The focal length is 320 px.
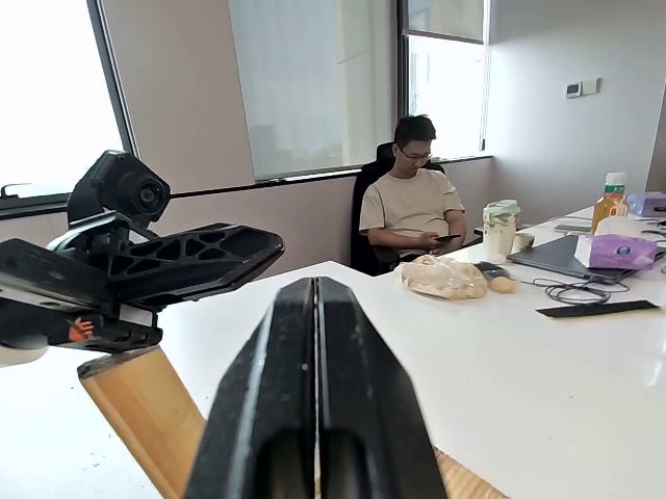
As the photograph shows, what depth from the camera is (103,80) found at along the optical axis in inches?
46.01

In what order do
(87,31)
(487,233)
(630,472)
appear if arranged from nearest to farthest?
(630,472), (487,233), (87,31)

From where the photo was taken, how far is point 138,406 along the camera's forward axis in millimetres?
176

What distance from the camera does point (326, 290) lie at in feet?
0.273

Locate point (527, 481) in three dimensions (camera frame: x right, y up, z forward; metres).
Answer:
(0.174, -0.185, 0.271)

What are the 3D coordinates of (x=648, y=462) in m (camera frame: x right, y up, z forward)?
(0.283, -0.170, 0.267)

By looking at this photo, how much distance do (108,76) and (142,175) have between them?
4.245ft

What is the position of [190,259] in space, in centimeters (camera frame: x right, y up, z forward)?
(-5.9, 0.4, 13.8)

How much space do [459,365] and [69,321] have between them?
16.01 inches

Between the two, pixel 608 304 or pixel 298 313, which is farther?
pixel 608 304

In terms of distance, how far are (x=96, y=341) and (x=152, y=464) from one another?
88 mm

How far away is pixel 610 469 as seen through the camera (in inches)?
10.60

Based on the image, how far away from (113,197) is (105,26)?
1.346m

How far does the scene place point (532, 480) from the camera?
27.2cm

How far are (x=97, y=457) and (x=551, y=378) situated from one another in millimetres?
525

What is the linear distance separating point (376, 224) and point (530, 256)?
77.7cm

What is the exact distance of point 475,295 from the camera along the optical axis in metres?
0.571

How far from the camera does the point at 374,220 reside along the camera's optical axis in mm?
1427

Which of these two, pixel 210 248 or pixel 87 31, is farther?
pixel 87 31

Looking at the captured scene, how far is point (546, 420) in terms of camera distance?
32.3 centimetres

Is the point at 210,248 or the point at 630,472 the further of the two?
the point at 630,472

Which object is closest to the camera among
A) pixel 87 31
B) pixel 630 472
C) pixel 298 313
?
pixel 298 313

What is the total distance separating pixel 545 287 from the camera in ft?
1.883
